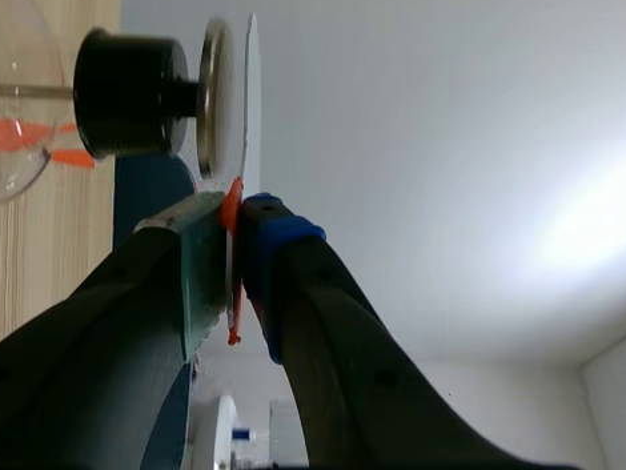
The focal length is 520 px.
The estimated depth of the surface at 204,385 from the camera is 9 ft.
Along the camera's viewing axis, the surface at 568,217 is 6 ft out.
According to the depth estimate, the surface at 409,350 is 9 ft from the camera.
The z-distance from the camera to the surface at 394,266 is 6 ft.
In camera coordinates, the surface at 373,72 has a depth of 4 ft.
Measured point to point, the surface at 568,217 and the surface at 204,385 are 6 ft apart.
